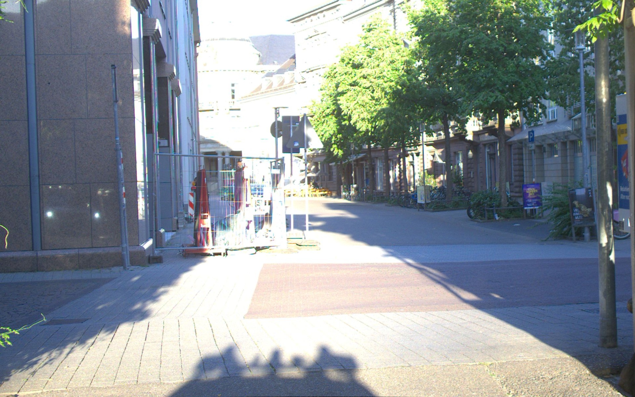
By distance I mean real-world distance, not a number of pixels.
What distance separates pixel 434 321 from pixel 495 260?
30.7 feet

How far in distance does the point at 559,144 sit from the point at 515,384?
4996 cm

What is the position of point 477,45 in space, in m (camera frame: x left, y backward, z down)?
(-5.89, -41.29, -5.41)

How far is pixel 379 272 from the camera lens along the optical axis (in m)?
18.2

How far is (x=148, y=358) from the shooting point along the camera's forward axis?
949 cm

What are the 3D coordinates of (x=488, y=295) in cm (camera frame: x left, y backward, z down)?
(-219, -1427, 127)

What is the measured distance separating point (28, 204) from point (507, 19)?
25617mm

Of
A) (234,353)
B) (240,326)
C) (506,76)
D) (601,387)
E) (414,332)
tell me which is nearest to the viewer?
(601,387)

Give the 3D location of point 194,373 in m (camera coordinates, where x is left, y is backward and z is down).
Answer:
(0.91, -8.51, 1.33)

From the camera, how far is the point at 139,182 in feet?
67.7

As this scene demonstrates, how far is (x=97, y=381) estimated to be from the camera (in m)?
8.35

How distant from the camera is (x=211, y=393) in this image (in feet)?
25.3

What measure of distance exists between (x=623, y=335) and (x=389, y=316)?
3.79 metres

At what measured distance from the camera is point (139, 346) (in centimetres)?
1043

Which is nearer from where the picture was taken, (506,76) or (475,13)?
(506,76)

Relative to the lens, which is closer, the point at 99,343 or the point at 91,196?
the point at 99,343

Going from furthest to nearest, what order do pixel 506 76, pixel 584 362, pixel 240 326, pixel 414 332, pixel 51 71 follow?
pixel 506 76 > pixel 51 71 > pixel 240 326 > pixel 414 332 > pixel 584 362

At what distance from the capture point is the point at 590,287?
577 inches

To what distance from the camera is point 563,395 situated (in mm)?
7311

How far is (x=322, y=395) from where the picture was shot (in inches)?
289

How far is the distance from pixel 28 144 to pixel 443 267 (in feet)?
25.2

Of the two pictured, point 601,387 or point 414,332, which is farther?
point 414,332

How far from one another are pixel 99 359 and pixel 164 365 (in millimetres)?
795
